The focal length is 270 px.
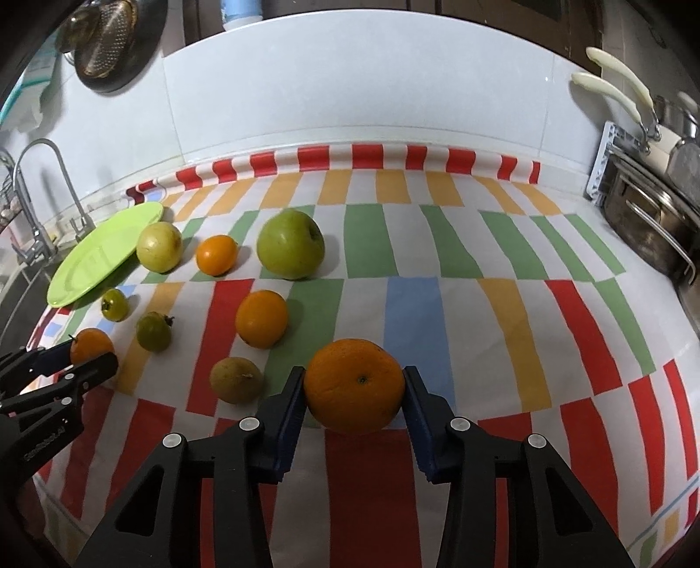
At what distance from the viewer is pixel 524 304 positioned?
0.576 ft

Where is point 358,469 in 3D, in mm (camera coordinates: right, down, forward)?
(2, 81, 111)

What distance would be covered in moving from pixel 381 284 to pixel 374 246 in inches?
1.83

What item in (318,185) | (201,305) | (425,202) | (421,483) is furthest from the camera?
(318,185)

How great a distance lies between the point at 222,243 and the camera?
7.72 inches

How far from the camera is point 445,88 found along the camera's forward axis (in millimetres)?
268

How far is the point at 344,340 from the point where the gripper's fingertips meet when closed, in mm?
29

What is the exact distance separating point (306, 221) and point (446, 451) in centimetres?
16.0

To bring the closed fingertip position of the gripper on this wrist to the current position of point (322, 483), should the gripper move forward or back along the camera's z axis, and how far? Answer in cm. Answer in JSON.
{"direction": "back", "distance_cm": 2.3}

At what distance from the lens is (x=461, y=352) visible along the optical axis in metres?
0.152

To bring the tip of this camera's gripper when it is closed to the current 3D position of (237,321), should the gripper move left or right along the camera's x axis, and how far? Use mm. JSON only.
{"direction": "left", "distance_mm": 70}

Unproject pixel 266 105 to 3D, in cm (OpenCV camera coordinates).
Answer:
(-12.2, -27.4, 29.1)

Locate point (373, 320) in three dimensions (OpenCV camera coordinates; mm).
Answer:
(13, 12, 172)

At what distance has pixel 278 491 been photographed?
0.102m

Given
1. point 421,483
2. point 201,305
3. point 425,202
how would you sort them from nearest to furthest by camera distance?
point 421,483 < point 201,305 < point 425,202

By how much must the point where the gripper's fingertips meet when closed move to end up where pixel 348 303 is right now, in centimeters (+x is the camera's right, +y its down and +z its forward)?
(-0.5, -3.5, 5.3)

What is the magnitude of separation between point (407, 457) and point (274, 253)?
0.146 m

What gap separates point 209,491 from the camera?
0.096 meters

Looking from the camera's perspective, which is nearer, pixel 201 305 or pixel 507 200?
pixel 201 305

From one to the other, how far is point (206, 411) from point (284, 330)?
0.226 feet

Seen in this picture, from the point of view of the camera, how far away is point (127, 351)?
154 mm

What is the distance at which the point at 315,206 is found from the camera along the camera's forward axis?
27.7 centimetres

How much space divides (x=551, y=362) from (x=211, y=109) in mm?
492

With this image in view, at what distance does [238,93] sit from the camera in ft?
0.886

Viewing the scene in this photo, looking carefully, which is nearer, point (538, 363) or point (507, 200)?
point (538, 363)

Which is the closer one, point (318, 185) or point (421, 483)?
point (421, 483)

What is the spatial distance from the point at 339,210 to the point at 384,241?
0.071 m
